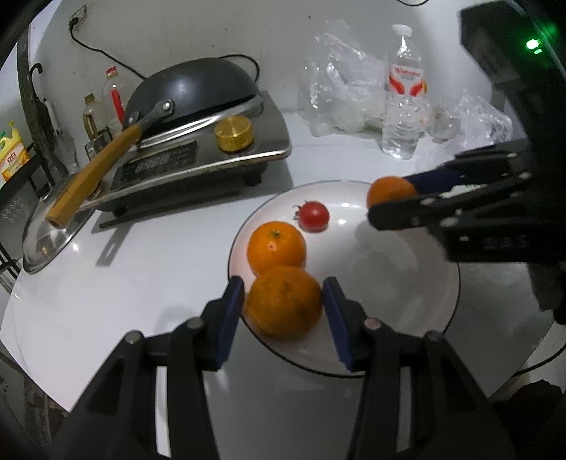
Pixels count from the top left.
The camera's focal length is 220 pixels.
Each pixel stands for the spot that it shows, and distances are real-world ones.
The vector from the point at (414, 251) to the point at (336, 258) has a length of 7.1 cm.
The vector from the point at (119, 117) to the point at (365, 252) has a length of 60.3 cm.
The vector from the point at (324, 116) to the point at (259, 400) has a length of 42.7 cm.
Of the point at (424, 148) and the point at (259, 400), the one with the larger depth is the point at (424, 148).
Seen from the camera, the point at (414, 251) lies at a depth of 16.3 cm.
